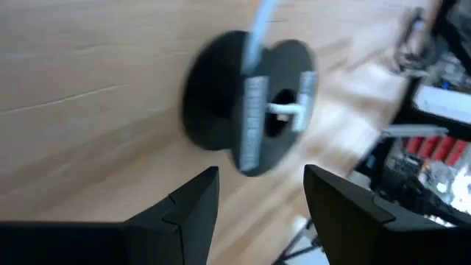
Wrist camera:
(1) Is the white label seen at 255,85 located at a straight-line distance of at most 4 in from the gripper's fingertips?
Solution: Yes
(2) Does shifting the gripper leftward increase its distance from the black disc seen at 277,138?
Solution: Yes
(3) do the fingertips undershoot the black disc seen at 277,138 when the gripper goes 0.4 in forward?
Solution: Yes
(4) Toward the black disc seen at 277,138, does the white label seen at 255,85 need to move up or down in the image?
Solution: down
